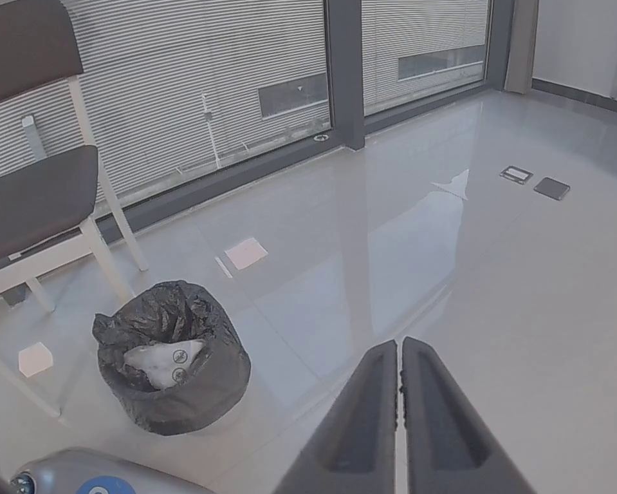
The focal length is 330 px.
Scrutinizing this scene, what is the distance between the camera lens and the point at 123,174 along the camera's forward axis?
1.14 meters

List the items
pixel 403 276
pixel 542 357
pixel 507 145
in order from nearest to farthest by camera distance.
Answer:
pixel 542 357 → pixel 403 276 → pixel 507 145

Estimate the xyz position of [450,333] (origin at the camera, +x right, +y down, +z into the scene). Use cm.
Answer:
(31.1, 20.8, 71.4)

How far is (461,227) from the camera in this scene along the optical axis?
956 mm

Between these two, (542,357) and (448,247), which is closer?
(542,357)

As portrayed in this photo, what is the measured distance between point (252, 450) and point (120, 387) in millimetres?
269

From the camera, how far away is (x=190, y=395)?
1.758 feet

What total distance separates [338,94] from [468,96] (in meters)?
1.00

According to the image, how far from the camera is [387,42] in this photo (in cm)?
135.3

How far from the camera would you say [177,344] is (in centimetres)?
59.7

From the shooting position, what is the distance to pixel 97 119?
988mm

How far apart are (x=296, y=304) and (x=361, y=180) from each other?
57.4 cm

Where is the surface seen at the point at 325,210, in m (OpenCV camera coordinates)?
(0.057, -0.119, 1.124)

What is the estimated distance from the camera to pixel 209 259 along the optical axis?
3.359ft

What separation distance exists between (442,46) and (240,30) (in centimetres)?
117.1

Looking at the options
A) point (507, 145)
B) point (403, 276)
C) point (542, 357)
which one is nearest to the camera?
point (542, 357)

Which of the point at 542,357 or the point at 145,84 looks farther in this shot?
the point at 145,84

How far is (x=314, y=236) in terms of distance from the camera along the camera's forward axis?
104.2 centimetres

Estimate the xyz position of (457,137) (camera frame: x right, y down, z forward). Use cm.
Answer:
(68.4, -49.6, 137.3)

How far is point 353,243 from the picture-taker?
39.37 inches

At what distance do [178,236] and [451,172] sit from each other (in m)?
1.01

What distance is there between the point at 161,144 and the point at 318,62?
706 mm
